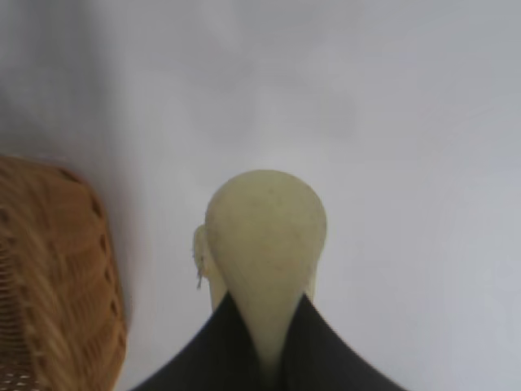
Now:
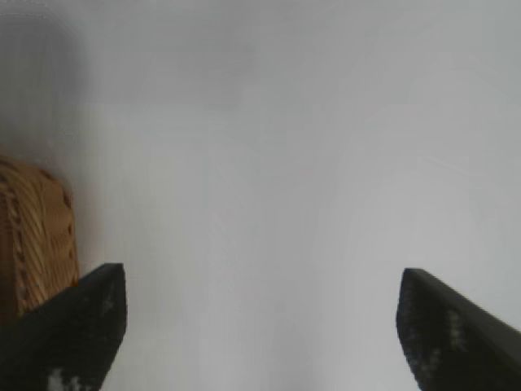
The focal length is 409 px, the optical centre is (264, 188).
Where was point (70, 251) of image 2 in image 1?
[104, 271]
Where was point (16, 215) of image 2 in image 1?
[10, 235]
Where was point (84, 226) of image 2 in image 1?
[122, 238]
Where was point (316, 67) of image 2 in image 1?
out of view
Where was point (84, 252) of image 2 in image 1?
[125, 270]
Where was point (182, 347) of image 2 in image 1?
hidden
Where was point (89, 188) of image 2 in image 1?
[124, 190]
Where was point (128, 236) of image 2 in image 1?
[174, 248]
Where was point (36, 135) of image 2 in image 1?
[57, 129]
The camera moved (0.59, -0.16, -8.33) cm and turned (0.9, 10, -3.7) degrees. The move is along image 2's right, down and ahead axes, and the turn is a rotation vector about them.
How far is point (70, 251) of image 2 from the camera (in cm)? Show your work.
Same point in image 1: (104, 271)
Lens distortion: small
With the camera's turn undone = (104, 271) rotated by (-0.9, -10, 3.7) degrees = (8, 272)
Shift in x = 8 − 70 = -62 px
Pixels from centre = 8 − 264 = -256 px
Depth = (focal length × move right − pixels from centre × move ahead) ÷ shift = (409 × 0.59 − (-256) × (-8.33)) ÷ (-62) = (241.31 − 2132.48) ÷ (-62) = -1891.17 ÷ (-62) = 30.5 cm
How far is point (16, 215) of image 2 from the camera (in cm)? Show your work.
Same point in image 1: (10, 235)
Lens distortion: small
With the camera's turn undone = (10, 235) rotated by (-0.9, -10, 3.7) degrees = (-106, 227)
Shift in x = -106 − 16 = -122 px
Pixels from centre = -106 − 264 = -370 px
Depth = (focal length × move right − pixels from centre × move ahead) ÷ shift = (409 × 0.59 − (-370) × (-8.33)) ÷ (-122) = (241.31 − 3082.1) ÷ (-122) = -2840.79 ÷ (-122) = 23.3 cm
